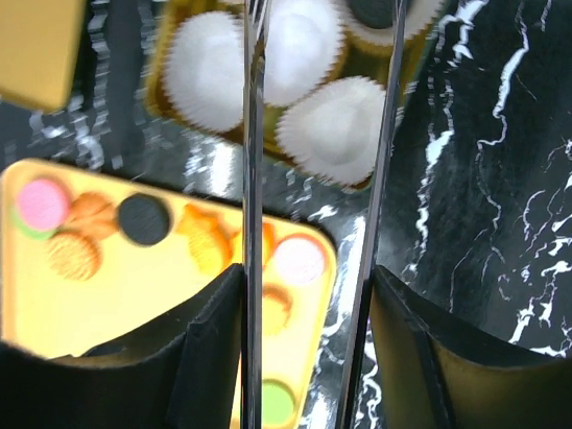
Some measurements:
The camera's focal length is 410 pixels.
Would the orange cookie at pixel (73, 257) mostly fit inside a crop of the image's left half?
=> yes
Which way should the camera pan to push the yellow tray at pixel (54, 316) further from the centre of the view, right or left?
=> right
